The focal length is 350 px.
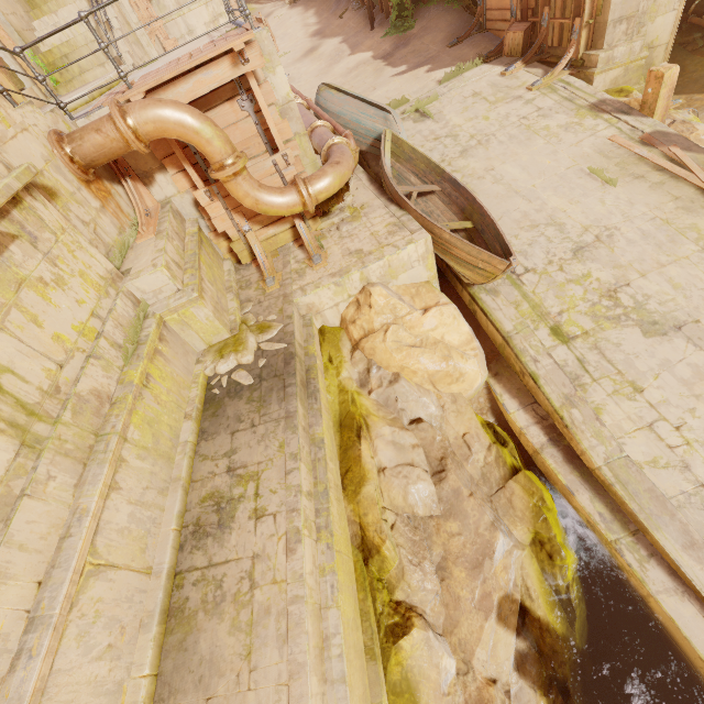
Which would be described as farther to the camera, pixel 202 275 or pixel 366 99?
pixel 366 99

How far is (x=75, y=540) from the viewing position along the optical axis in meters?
3.25

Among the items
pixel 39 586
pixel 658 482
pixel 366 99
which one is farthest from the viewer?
pixel 366 99

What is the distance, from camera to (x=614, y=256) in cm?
681

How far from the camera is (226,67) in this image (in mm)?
5508

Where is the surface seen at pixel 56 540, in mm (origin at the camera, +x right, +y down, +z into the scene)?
(-2730, 1744, 3254)

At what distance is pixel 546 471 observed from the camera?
600cm

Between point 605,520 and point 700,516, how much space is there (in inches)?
42.0

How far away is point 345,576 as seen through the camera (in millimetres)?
4336

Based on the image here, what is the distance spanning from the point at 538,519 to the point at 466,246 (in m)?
4.67

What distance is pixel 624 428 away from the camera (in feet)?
17.6

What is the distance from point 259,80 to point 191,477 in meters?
6.52

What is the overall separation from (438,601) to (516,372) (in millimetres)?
4094

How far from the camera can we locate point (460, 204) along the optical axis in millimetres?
8156

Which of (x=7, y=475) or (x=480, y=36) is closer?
(x=7, y=475)

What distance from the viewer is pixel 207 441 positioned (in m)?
5.09

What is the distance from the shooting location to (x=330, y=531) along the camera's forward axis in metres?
4.22

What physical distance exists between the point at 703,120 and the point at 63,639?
55.2 ft

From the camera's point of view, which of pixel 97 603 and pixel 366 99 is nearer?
pixel 97 603

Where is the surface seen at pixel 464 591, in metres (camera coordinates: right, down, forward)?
(1.53, 3.24, 4.77)

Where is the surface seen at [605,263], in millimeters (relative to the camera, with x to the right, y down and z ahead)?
(4887, -1707, 6785)

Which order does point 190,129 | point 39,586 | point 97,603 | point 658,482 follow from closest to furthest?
point 39,586 < point 97,603 < point 658,482 < point 190,129

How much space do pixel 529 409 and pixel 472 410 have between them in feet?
3.22
